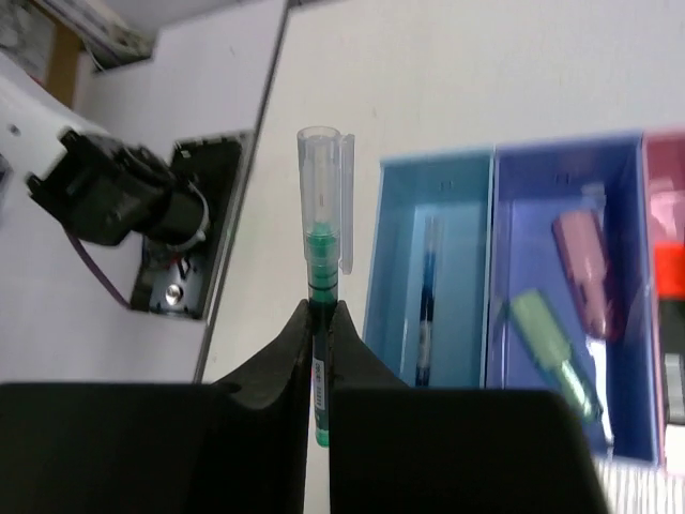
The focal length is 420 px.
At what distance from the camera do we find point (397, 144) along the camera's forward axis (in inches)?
14.69

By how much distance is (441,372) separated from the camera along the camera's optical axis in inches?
11.75

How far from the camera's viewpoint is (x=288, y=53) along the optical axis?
471 mm

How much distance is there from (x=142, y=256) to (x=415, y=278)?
321mm

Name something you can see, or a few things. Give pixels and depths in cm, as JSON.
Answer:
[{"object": "light blue bin", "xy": [401, 278], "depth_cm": 31.7}, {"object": "thin green pen", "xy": [323, 230], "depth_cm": 12.2}, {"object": "thin blue pen", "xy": [427, 311], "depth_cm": 31.4}, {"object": "dark blue bin", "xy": [526, 203], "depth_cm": 30.4}]

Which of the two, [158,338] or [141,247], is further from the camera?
[141,247]

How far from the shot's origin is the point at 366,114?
398 millimetres

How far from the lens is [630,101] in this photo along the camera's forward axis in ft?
0.974

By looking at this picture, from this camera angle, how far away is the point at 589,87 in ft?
1.025

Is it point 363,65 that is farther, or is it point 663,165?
point 363,65

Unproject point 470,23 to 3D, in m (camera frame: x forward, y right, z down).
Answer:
(0.375, 0.115, -0.217)

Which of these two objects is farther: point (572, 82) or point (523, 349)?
point (572, 82)

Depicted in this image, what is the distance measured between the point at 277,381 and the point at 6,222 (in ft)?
2.550

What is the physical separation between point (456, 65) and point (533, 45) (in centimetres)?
6.3

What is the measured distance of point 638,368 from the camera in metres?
0.208

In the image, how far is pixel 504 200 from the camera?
295 millimetres

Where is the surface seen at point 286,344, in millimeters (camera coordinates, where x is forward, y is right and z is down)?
(102, -14, 20)

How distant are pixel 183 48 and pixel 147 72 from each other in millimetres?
70
